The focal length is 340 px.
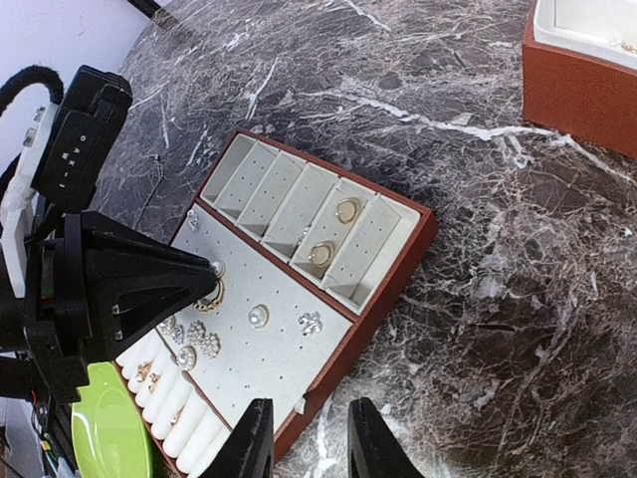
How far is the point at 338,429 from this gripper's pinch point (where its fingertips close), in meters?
0.080

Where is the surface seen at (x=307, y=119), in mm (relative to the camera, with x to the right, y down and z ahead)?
(-2, -85, 233)

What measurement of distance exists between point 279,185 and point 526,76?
0.154 m

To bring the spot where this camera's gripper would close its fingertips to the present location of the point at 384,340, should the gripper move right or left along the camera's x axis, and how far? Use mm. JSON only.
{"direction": "right", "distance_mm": 37}

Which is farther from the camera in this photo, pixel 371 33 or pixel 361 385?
pixel 371 33

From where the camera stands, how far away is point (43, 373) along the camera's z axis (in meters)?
0.107

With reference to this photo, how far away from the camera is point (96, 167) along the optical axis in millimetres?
106

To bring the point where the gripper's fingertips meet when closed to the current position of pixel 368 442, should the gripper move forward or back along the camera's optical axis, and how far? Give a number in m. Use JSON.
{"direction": "back", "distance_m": 0.026}

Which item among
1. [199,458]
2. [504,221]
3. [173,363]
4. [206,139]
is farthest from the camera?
[206,139]

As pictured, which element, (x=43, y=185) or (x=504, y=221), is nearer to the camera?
(x=43, y=185)

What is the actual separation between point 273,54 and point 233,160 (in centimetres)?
12.7

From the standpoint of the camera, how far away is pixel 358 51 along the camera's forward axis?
0.231 meters

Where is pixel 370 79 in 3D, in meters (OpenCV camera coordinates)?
(0.042, -0.111, 0.216)

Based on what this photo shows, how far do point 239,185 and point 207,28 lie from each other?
1.031ft

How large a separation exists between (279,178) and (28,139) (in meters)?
0.146

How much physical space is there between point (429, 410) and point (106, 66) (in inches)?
31.69

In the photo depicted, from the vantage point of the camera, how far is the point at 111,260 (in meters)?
0.140

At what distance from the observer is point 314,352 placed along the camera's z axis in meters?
0.153

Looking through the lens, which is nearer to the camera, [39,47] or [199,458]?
[199,458]

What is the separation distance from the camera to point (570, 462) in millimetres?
97

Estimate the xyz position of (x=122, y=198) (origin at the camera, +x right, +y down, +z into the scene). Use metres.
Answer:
(-0.212, -0.047, 0.347)

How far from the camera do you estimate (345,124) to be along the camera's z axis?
215mm

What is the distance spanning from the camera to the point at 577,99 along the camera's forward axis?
11.3 cm

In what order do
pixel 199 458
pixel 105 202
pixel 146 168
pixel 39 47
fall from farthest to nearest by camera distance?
1. pixel 39 47
2. pixel 105 202
3. pixel 146 168
4. pixel 199 458

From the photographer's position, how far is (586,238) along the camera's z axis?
4.86 inches

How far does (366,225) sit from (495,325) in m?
0.078

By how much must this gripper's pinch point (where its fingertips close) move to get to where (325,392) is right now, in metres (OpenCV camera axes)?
(0.008, 0.024, 0.065)
